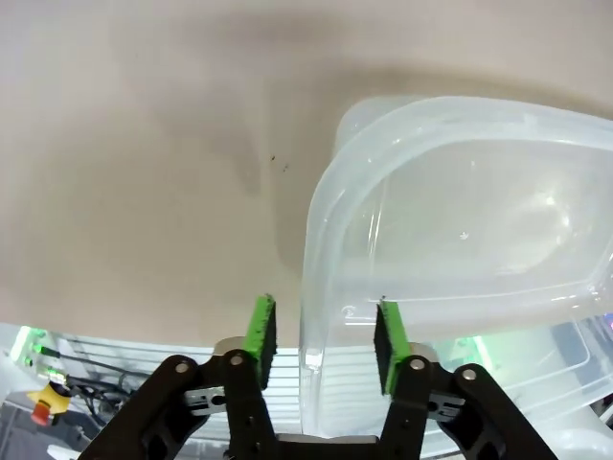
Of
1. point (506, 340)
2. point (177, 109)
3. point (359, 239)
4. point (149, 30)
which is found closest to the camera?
point (149, 30)

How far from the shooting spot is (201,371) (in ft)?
0.358

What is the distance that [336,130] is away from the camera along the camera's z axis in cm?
16.7

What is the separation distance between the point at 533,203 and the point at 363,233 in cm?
12.0

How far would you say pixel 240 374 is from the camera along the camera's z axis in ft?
0.344

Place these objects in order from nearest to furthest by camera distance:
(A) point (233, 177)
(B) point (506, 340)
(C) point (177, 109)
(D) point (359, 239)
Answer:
(C) point (177, 109) < (A) point (233, 177) < (D) point (359, 239) < (B) point (506, 340)

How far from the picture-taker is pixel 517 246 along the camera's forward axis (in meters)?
0.219

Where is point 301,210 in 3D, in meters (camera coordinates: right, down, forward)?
(-0.003, -0.014, 0.192)

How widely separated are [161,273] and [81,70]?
13.3 centimetres

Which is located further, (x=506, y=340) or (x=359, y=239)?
(x=506, y=340)

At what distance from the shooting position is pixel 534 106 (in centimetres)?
16.0

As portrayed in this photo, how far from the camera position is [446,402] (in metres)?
0.101

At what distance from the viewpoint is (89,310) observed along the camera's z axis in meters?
0.228

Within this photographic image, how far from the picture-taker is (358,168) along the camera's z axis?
17.4cm

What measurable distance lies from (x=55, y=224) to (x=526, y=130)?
0.293 metres

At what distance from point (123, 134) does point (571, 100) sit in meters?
0.260

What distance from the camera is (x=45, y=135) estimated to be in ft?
0.497

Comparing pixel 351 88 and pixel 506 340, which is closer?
pixel 351 88

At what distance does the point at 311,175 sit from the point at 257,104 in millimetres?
47

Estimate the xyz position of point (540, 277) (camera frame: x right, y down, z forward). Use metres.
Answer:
(0.193, 0.035, 0.240)

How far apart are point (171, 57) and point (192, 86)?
0.059 feet

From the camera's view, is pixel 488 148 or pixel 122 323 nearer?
pixel 488 148

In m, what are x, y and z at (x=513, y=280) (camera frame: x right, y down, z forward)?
(0.163, 0.036, 0.238)
